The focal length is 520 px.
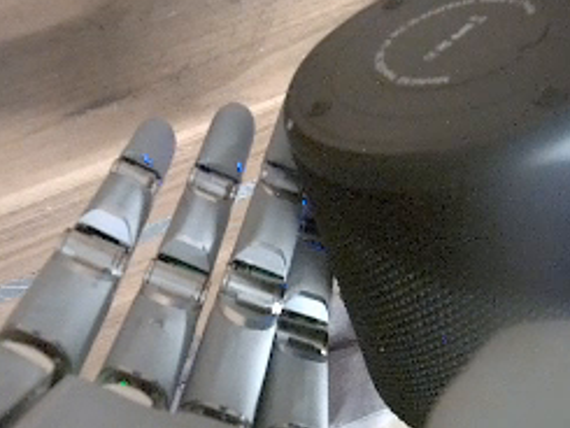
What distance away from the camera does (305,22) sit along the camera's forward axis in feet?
0.87

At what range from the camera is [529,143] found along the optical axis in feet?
0.26

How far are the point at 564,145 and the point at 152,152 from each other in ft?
0.30

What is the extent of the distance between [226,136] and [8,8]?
0.11m

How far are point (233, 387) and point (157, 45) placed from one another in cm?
17.1

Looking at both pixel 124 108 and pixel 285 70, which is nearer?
pixel 124 108

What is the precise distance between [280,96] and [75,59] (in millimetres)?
118

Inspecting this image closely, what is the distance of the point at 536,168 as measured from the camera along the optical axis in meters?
0.08

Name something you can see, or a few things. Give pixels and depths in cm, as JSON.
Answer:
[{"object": "speaker", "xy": [492, 154], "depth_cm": 8.0}]

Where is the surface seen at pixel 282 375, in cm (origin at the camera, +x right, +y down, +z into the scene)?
(-0.1, 3.2, 10.8)

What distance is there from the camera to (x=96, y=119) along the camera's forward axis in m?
0.25

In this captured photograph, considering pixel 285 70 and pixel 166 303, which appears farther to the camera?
pixel 285 70

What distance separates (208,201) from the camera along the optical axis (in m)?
0.12

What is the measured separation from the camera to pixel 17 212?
26.7cm

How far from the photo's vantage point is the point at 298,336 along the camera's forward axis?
114 millimetres

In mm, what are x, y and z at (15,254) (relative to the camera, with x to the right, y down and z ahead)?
(-157, 22, 292)

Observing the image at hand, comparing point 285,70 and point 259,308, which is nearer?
point 259,308

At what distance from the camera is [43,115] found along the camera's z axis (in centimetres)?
22.8
